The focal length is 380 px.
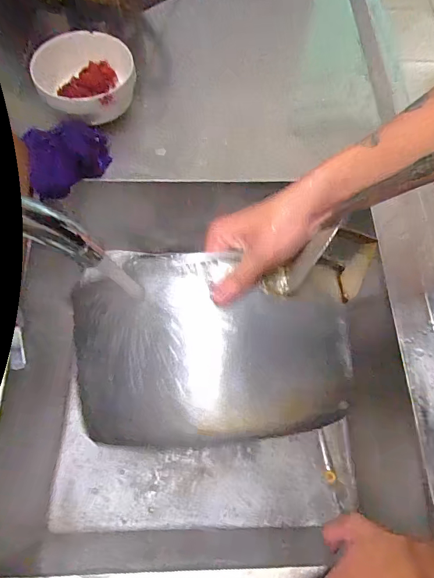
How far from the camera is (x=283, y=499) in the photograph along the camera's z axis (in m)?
0.632

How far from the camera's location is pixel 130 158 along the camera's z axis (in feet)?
1.933

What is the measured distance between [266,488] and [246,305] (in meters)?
0.447

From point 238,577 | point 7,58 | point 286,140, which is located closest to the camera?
point 238,577

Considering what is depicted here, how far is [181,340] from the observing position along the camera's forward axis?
334mm

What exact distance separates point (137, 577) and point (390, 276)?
557mm

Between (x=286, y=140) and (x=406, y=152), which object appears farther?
(x=286, y=140)

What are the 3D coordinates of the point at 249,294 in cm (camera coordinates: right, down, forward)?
(2.9, 0.5, 34.3)

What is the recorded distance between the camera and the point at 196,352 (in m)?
0.331

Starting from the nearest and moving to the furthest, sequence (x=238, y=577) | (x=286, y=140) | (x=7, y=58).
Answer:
(x=238, y=577), (x=7, y=58), (x=286, y=140)

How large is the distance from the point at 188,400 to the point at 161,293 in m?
0.097

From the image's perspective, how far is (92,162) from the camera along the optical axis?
566 mm

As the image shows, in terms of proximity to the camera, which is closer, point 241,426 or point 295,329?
point 241,426

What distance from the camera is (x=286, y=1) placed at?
941mm

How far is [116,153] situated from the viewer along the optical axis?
581 millimetres

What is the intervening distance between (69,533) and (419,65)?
242.4cm

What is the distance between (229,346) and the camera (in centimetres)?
33.1

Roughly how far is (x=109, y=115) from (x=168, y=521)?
640 millimetres

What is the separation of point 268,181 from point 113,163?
0.788 ft

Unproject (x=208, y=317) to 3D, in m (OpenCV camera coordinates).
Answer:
(-0.007, 0.025, 0.333)

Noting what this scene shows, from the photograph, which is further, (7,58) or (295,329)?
(7,58)

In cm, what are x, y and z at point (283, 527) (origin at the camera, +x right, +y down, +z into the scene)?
(10.6, 38.4, 60.9)

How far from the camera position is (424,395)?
18.32 inches
